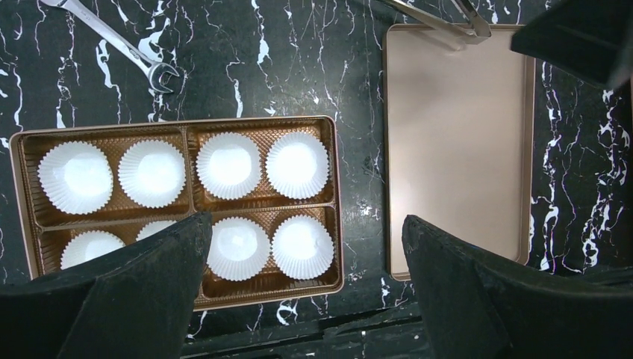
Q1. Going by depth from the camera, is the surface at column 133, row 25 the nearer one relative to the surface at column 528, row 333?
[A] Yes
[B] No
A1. B

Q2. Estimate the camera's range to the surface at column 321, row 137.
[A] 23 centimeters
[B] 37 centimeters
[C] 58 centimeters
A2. B

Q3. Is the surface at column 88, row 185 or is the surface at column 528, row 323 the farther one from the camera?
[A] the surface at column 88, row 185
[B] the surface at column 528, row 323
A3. A

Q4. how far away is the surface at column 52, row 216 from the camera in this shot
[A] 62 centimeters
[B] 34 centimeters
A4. B

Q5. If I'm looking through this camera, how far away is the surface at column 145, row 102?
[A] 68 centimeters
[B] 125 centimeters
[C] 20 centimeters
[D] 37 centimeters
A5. D

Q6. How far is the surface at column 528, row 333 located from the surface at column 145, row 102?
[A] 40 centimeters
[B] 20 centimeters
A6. A

